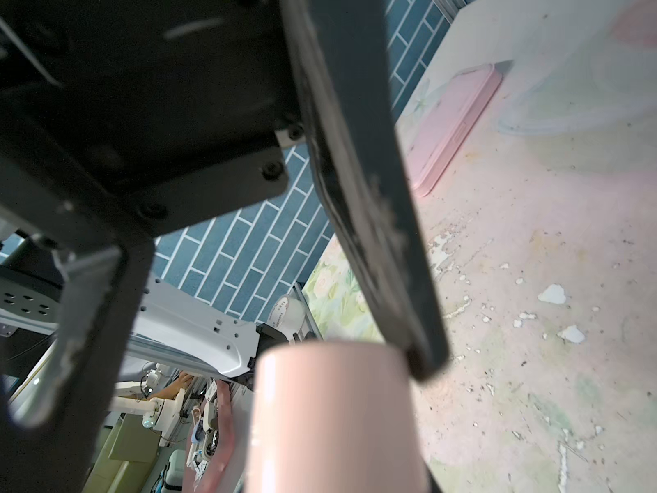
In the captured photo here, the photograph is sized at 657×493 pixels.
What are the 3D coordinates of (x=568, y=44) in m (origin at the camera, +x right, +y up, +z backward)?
(0.299, 0.237, -0.350)

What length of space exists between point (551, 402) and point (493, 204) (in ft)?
0.68

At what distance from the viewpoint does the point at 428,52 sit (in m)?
0.69

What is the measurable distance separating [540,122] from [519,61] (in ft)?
0.45

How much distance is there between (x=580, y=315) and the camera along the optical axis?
22.2cm

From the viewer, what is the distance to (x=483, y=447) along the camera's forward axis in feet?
0.78

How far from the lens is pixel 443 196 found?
0.42m

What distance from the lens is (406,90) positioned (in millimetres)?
699

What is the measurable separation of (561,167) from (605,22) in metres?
0.18

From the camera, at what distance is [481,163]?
38.4 cm

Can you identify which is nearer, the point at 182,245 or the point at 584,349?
the point at 584,349

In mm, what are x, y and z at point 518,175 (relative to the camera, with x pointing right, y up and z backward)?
(226, 79, -328)

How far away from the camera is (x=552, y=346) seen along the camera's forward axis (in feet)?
0.75

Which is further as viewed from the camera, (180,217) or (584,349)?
(584,349)

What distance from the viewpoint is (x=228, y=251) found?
2.248 ft

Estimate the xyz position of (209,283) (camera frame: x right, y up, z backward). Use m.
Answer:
(-0.295, -0.089, -0.696)

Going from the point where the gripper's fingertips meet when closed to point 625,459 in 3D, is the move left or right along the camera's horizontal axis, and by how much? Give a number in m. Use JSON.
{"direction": "right", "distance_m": 0.192}

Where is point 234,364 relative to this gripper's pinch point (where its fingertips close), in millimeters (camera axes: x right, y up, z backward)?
(-121, -87, -259)

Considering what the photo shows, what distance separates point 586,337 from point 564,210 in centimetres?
11.8

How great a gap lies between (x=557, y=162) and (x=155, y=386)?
1.46 m

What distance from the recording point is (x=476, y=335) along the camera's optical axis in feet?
0.94

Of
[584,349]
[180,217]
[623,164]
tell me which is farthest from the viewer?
[623,164]

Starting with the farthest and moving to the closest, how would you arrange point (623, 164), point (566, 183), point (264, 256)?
point (264, 256) → point (566, 183) → point (623, 164)

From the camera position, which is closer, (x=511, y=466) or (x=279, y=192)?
(x=279, y=192)

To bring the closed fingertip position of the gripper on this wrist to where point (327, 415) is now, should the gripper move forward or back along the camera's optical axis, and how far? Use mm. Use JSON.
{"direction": "back", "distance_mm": 39}

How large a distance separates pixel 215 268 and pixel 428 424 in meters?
0.57

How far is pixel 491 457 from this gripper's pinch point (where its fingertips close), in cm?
22.7
